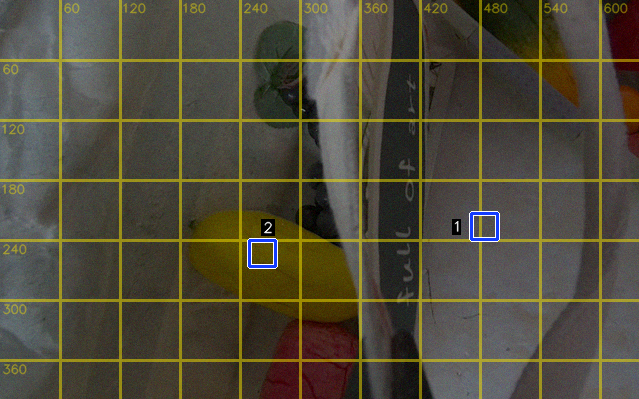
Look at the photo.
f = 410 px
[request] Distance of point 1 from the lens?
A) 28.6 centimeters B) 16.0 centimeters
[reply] A
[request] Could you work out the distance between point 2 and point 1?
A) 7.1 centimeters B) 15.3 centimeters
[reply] B
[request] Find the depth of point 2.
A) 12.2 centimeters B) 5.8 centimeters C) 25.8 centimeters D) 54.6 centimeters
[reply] C
